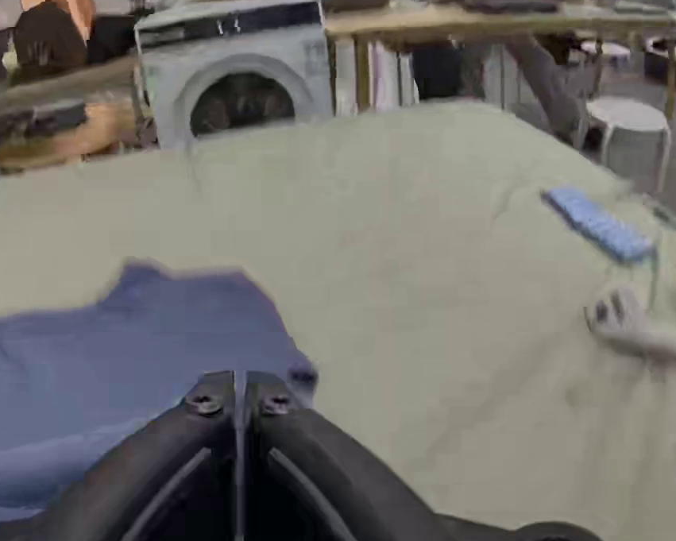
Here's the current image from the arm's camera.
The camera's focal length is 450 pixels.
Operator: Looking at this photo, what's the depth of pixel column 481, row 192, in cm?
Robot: 70.8 cm, roughly.
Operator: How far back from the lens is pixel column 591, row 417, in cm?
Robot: It's 37.2 cm away.
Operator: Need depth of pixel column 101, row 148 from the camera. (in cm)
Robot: Maybe 143.9 cm.
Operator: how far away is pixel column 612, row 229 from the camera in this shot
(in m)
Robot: 0.593 m from the camera.
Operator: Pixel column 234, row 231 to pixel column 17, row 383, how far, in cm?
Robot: Roughly 36.8 cm.
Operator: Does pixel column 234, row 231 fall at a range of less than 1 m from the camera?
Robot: Yes
